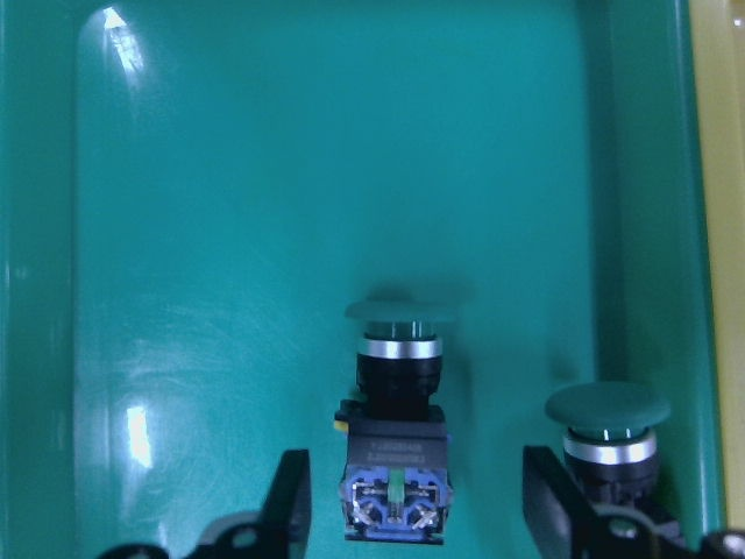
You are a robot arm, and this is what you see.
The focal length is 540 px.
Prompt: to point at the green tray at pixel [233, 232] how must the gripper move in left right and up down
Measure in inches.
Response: 2.6 to the left; 2.8 up

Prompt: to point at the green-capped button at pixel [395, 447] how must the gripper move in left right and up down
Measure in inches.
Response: 0.2 to the left; 0.1 up

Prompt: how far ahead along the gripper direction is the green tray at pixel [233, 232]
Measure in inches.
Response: 2.2

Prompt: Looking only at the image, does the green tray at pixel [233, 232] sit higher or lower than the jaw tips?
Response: higher

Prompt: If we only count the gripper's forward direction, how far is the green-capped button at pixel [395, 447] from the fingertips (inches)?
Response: 0.6

